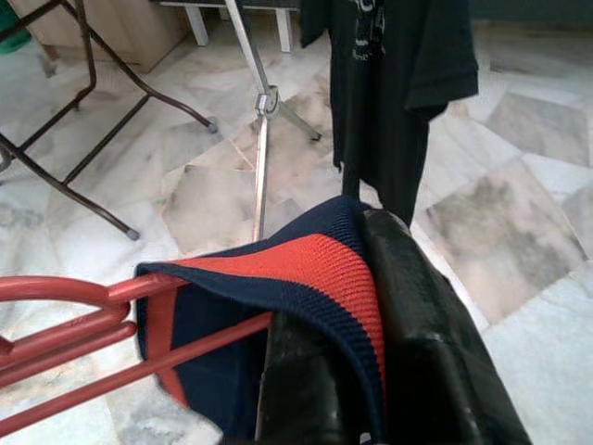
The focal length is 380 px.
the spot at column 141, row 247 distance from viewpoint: 0.950 metres
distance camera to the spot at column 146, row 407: 0.756 metres
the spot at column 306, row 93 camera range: 1.282 metres
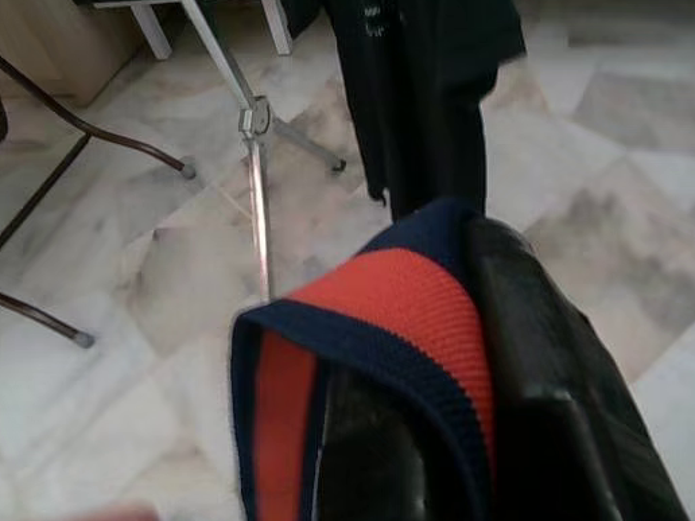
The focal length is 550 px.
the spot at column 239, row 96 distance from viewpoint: 0.772 metres
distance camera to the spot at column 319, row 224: 1.040 metres
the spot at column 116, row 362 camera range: 0.927 metres
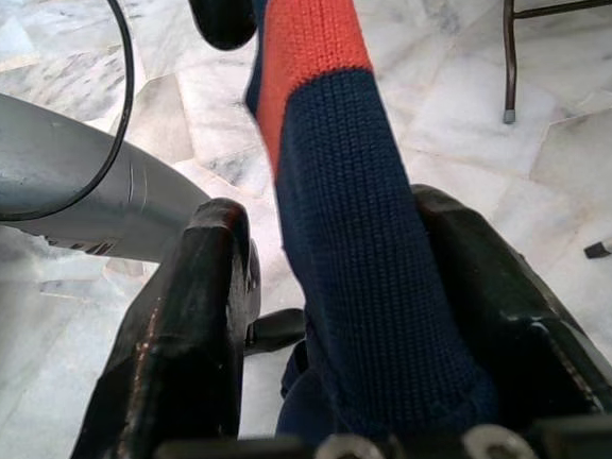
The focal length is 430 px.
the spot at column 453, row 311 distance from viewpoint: 0.066 metres
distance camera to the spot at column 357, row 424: 0.061 metres
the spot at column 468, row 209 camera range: 0.078 metres
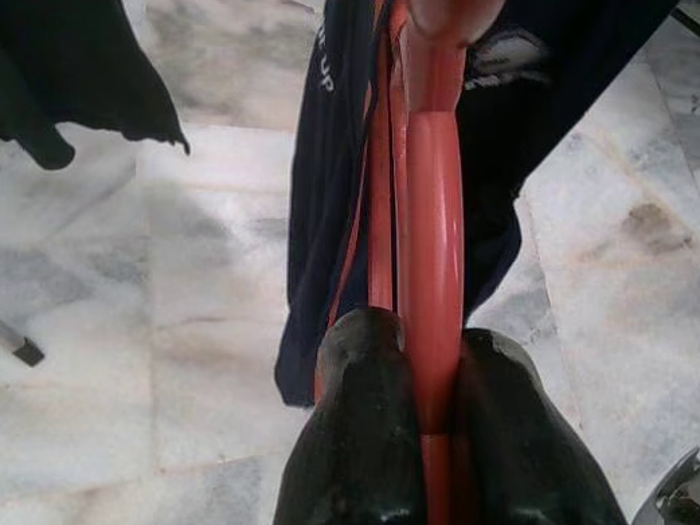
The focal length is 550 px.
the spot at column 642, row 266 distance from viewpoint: 0.850 metres
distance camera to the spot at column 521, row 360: 0.079 metres
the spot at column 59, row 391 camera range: 0.714 metres
